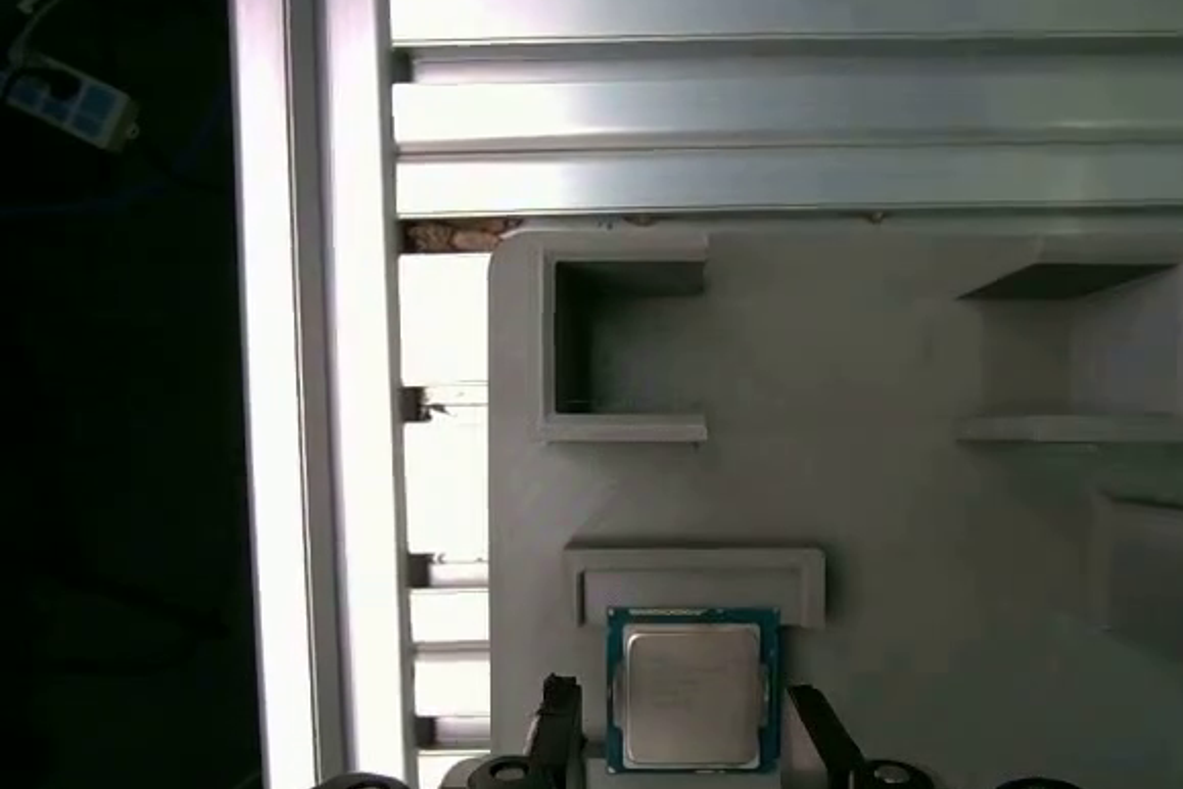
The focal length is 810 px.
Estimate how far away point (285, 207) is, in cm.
19.0
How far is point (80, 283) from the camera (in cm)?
100.2
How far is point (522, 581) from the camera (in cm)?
18.8
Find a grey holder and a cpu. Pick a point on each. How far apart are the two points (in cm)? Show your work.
Grey holder: at (697, 577), depth ≈ 17.9 cm
Cpu: at (693, 695), depth ≈ 17.6 cm
Offset across the image ≈ 2.5 cm
Depth offset = 17.9 - 17.6 = 0.3 cm
Straight-line distance = sqrt(offset across the image^2 + depth offset^2) = sqrt(2.5^2 + 0.3^2) = 2.5 cm
